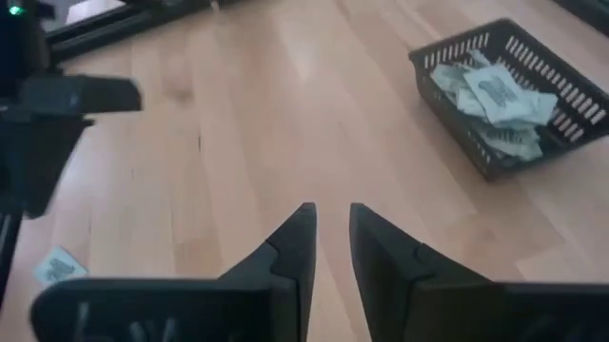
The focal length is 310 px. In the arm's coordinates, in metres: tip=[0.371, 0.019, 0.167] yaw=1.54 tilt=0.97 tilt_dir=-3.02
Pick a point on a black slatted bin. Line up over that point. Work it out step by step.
Black slatted bin: at (542, 72)
Spot straight below the gripper: (360, 312)
Error right in the image ≈ 0.195 m
Error up in the image ≈ 0.198 m
Image right, in the arm's axes = (cos(yaw), sin(yaw)) = (cos(1.54), sin(1.54)) = (0.031, 1.000)
Image up, in the arm's axes = (-sin(yaw), cos(yaw)) = (-1.000, 0.031)
Move = error right × image right + error up × image up = 0.195 × (0.031, 1.000) + 0.198 × (-1.000, 0.031) = (-0.192, 0.201) m
Goal = tip + move = (0.371, 0.019) + (-0.192, 0.201) = (0.179, 0.220) m
Distance to move = √((-0.192)² + 0.201²) = 0.278 m
Lined up to begin with (within 0.02 m)? 0.278 ≥ 0.02, so no
